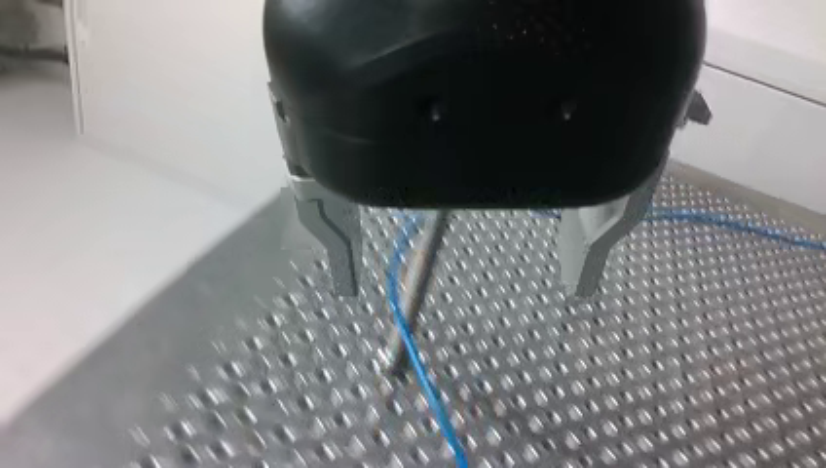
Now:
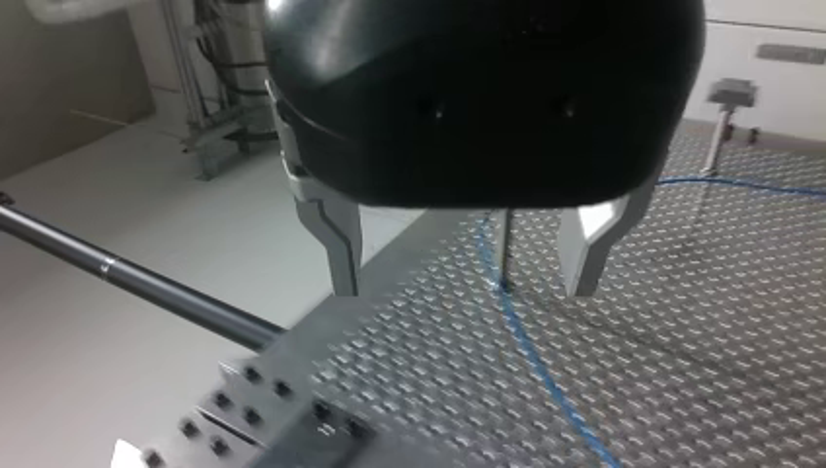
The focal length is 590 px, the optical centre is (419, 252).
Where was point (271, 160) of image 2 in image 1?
[33, 86]
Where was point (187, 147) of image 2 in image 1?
out of view
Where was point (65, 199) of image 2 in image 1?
out of view
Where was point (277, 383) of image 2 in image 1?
out of view
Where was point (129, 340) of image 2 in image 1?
out of view
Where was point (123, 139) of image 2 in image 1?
out of view
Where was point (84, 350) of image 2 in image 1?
out of view
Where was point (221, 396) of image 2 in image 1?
out of view
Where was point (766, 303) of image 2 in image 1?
[742, 399]
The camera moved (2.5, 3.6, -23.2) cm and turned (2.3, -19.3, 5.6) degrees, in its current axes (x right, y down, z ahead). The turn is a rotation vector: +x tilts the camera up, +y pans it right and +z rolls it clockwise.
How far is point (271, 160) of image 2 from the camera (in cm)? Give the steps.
Same point in image 1: (33, 86)
Lens distortion: small
Without the rotation = (33, 86) rotated by (-2.3, 19.3, -5.6) degrees = (264, 157)
Shift in x = 264 − 271 = -7 px, too small to triangulate
Depth by eye ≈ 227.2 cm
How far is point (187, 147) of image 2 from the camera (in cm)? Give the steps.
Same point in image 1: out of view, so can't triangulate
Depth by eye ≈ 203.8 cm
